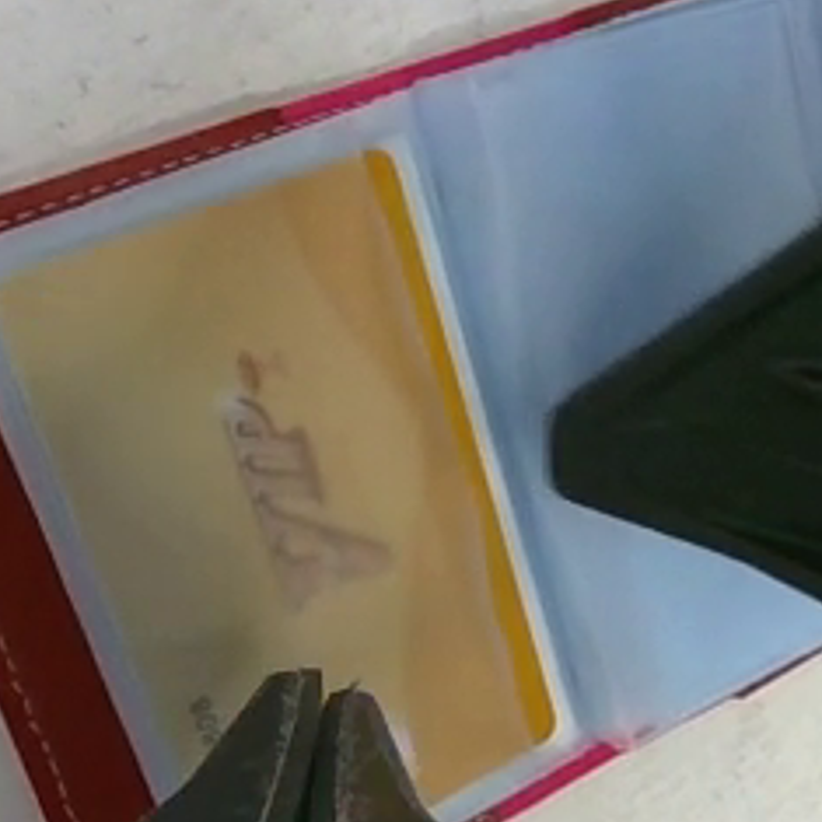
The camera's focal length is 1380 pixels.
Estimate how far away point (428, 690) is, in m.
0.186
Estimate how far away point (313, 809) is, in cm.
10.6
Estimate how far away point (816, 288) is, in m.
0.136
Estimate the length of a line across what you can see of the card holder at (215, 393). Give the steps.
Physical span ≈ 9.9 cm
Edges: (348, 88), (561, 777)
Span in pixels = √((561 − 348)² + (777 − 88)²) = 721 px
